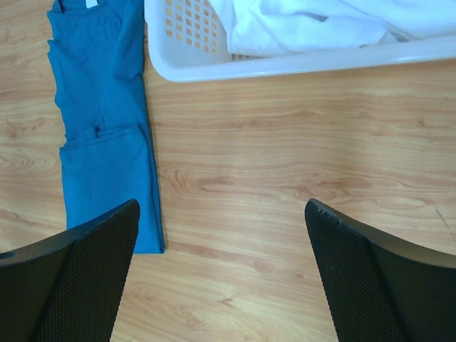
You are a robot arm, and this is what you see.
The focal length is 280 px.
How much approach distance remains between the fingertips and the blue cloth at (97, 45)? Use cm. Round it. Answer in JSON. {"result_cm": 35}
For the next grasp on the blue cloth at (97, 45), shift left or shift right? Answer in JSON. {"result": "left"}
